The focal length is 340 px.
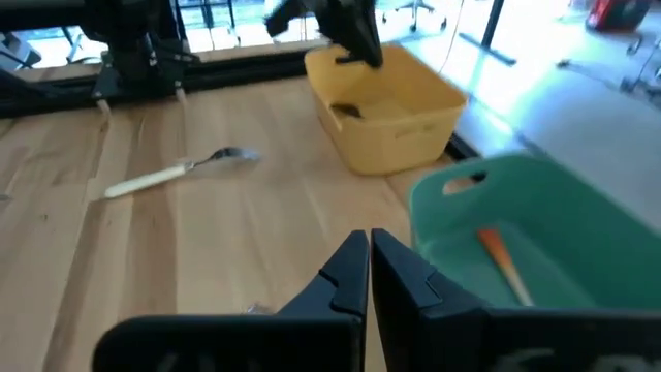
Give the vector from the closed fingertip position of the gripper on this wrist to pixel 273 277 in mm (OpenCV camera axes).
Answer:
(-65, 59, 179)

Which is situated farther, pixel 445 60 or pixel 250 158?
pixel 445 60

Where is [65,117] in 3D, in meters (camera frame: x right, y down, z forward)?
(-0.390, -0.100, 0.477)

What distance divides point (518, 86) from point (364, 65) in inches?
94.34

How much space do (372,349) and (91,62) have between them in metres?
0.679

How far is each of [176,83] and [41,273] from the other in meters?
0.319

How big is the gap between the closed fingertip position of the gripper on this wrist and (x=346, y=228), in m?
0.221

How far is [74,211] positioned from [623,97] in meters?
3.057

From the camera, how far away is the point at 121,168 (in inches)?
15.45

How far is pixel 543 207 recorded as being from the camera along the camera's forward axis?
0.958 ft

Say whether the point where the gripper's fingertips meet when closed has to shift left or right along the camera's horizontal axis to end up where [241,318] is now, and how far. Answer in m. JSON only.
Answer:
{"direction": "left", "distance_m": 0.021}

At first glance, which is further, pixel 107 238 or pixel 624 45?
pixel 624 45

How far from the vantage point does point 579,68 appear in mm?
2671

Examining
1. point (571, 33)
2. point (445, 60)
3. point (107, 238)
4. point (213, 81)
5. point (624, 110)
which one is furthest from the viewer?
point (571, 33)

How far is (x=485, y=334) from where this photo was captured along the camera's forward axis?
0.126 ft

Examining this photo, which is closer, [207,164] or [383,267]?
[383,267]

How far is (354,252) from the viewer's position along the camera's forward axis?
0.085m

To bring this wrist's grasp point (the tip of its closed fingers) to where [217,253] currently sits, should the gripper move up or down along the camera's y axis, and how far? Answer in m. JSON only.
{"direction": "down", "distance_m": 0.042}

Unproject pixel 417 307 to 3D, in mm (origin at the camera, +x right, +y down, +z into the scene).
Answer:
(15, 22, 60)

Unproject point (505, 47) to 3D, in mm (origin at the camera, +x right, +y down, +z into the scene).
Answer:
(1508, -1250, 2971)

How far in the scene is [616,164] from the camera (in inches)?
69.35

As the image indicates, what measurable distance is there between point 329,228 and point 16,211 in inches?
12.70

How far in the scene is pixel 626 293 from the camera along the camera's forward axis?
0.801 ft

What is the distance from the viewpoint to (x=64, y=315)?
26.0cm

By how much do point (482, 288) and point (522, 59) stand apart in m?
3.101

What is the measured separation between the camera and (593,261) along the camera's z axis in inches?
10.34

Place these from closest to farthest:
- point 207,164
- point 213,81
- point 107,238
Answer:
point 107,238 < point 207,164 < point 213,81
